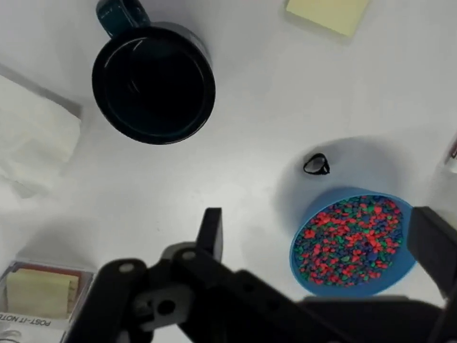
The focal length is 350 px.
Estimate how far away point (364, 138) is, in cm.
45.2
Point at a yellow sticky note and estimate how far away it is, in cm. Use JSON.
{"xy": [329, 15], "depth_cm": 36.5}
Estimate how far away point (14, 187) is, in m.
0.44
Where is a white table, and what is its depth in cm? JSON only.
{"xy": [240, 186], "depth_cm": 47.3}
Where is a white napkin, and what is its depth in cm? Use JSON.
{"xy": [12, 129], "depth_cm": 40.4}
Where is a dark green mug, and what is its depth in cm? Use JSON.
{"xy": [154, 86], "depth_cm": 38.3}
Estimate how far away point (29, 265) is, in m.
0.49
